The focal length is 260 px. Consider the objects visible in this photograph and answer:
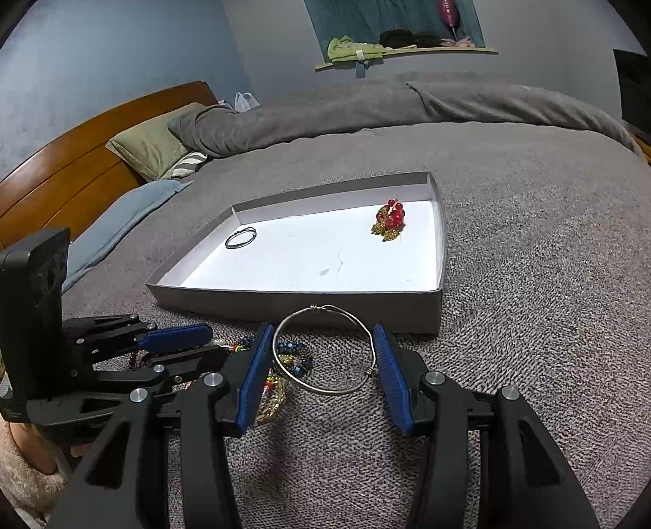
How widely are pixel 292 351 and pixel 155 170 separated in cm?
120.7

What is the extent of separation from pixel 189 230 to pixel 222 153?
69.6cm

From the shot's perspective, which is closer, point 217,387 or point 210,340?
point 217,387

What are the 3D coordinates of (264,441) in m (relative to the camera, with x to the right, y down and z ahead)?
(-0.034, 0.099, 0.118)

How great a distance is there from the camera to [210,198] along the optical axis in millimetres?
570

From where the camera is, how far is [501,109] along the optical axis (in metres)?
0.498

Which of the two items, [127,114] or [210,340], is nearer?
[210,340]

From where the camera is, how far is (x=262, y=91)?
80.29 inches

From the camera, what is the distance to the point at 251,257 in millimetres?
291

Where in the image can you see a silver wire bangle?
(325, 350)

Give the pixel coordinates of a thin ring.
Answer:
(241, 238)

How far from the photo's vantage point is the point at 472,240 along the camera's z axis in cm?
19.9

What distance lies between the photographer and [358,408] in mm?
121

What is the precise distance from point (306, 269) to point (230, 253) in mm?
131

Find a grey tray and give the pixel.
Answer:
(440, 260)

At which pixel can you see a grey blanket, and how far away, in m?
[536,285], 0.138 m

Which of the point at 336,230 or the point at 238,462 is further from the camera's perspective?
the point at 336,230

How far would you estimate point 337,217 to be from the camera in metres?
0.304

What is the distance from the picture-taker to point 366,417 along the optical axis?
0.116 m

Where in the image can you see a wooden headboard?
(59, 180)

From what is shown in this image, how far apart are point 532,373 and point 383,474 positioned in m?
0.093

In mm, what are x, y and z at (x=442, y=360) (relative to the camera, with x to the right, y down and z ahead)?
(65, 53, 127)
